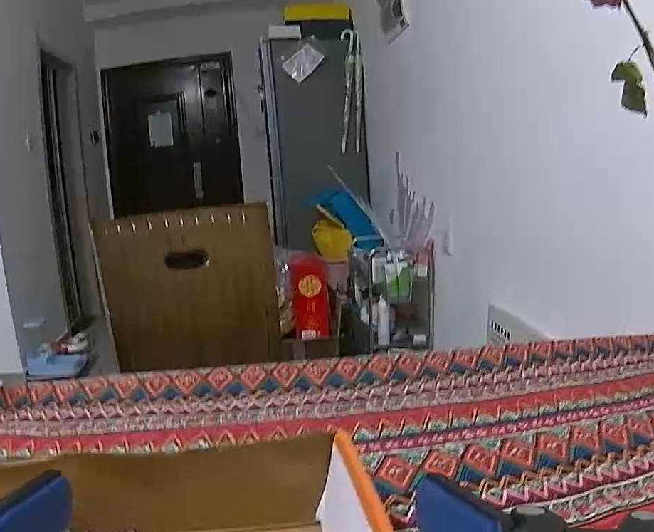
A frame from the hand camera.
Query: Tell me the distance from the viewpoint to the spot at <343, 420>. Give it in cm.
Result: 49.2 centimetres
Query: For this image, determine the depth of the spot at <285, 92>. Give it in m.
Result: 2.976 metres
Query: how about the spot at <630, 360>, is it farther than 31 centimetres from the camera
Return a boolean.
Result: True
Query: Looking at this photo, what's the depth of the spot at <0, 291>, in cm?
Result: 244.9 centimetres
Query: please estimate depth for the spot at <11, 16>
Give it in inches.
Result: 100.2 inches
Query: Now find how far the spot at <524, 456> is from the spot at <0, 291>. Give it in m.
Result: 2.791 metres
